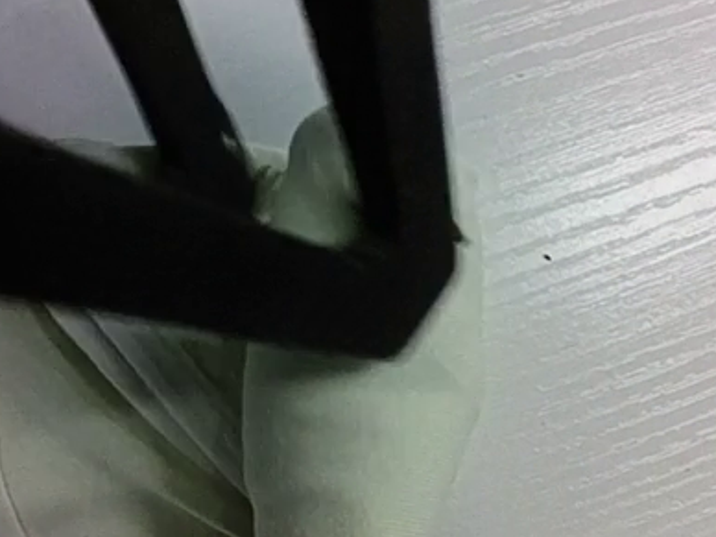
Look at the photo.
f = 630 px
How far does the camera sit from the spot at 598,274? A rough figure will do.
About 10 centimeters

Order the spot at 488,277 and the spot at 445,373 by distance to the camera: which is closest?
The spot at 445,373

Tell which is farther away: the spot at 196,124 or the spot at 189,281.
The spot at 196,124

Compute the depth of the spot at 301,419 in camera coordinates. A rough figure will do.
About 7 centimeters

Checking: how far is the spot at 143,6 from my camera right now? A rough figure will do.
About 9 centimeters

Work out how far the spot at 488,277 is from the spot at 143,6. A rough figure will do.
About 7 centimeters

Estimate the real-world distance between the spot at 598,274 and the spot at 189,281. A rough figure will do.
About 8 centimeters

